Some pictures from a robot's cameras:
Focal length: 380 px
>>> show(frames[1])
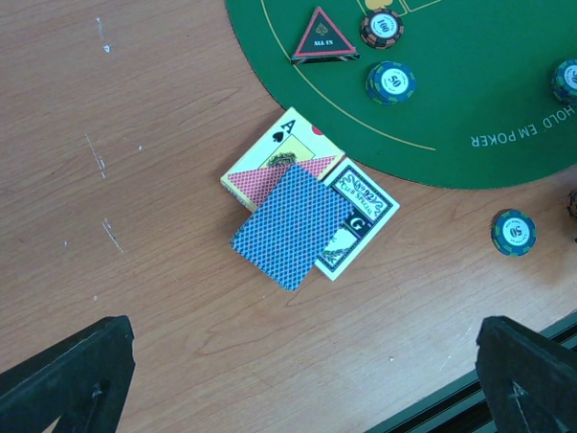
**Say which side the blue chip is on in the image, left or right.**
Right

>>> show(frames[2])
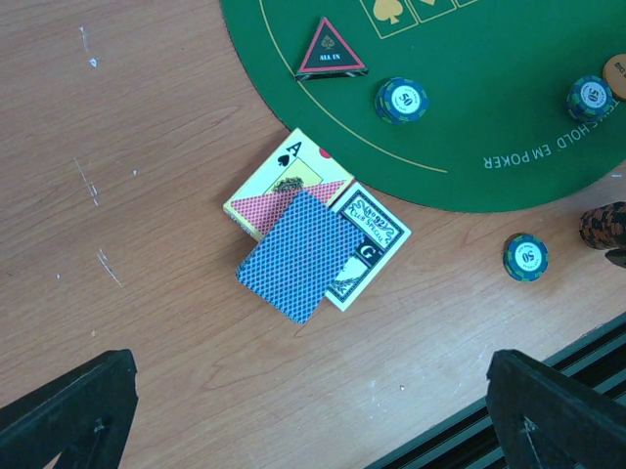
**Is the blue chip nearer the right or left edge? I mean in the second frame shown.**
Right

